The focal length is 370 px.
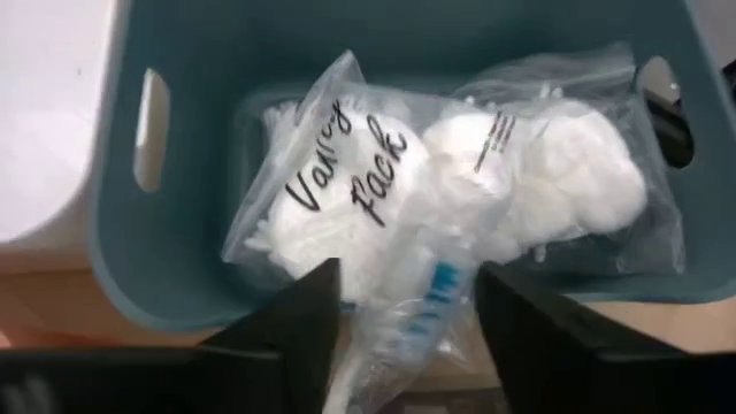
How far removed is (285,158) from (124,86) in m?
0.06

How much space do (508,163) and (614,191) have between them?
0.05 metres

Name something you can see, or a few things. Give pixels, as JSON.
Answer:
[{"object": "clear-wrapped blue-white stick", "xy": [431, 292]}]

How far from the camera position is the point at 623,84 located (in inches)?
6.06

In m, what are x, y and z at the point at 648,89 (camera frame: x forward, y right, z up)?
(0.148, 0.111, 0.047)

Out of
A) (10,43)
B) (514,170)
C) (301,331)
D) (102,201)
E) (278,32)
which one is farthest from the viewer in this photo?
(10,43)

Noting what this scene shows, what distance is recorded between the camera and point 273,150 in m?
0.15

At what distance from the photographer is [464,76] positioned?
0.646 feet

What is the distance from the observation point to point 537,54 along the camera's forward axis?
178 millimetres

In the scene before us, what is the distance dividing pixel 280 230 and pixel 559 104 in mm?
125

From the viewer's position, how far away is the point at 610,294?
0.12 m

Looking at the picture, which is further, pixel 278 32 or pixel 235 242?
pixel 278 32

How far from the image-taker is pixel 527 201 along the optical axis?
0.15 meters

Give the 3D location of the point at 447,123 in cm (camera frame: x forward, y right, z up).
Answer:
(13.0, 2.7, 2.9)

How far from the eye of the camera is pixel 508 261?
0.15 metres

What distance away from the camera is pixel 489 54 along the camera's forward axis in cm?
18.6

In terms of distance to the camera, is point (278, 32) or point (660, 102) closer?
point (660, 102)

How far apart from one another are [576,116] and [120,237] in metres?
0.17
